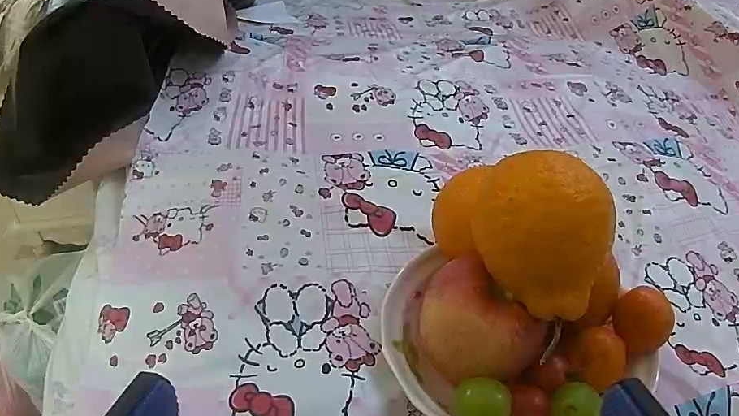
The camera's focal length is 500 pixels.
Grasp planning: width of the apple @ 472,332 (mm)? Just the number.
Answer:
77
Tell me how wide the large bumpy orange @ 544,211 is. I need it in mm. Just the number.
Answer:
80
Distance from camera: which is greater, the white bowl @ 426,387 or the large bumpy orange @ 544,211?
Answer:
white bowl
